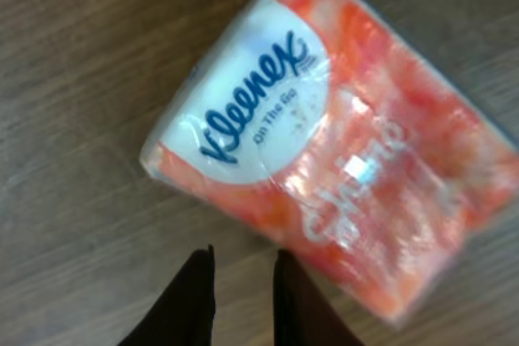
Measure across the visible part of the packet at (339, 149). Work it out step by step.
Physical size ~ 4.9 cm
Endpoints: (268, 237), (417, 55)
Size in the image = sqrt((417 - 268)**2 + (237 - 55)**2) = 235 px
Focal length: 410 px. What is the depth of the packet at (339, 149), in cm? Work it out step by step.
Distance from the camera = focal length * physical size / size in the image = 410 * 4.9 / 235 = 8.5 cm
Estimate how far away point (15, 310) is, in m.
0.113
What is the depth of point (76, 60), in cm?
10.0
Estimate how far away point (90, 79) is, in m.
0.102
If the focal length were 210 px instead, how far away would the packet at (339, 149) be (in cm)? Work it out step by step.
Distance from the camera = focal length * physical size / size in the image = 210 * 4.9 / 235 = 4.4 cm
